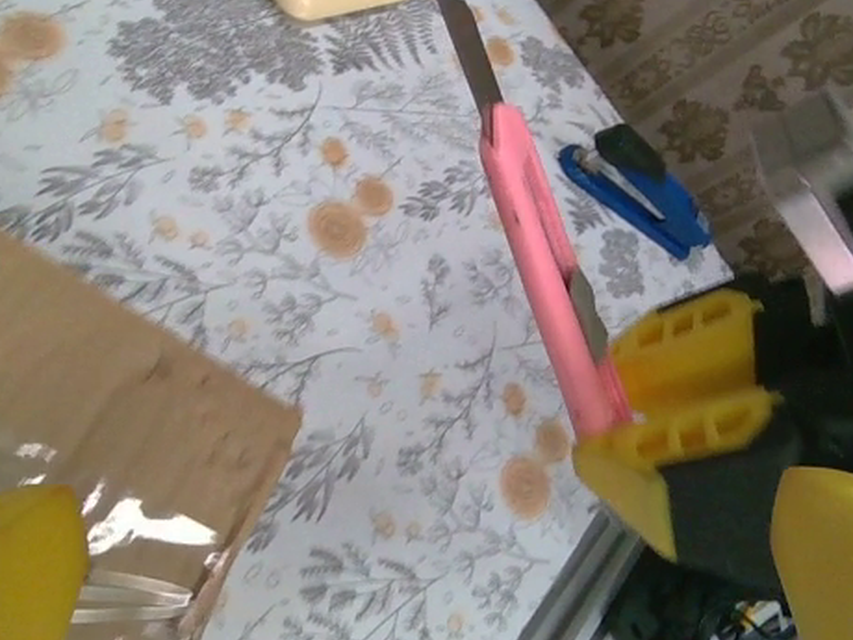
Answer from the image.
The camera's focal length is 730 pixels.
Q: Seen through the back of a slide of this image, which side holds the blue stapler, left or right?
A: left
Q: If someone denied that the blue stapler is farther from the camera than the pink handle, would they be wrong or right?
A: wrong
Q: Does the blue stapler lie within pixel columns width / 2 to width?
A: yes
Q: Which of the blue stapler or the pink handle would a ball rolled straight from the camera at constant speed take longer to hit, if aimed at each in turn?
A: the blue stapler
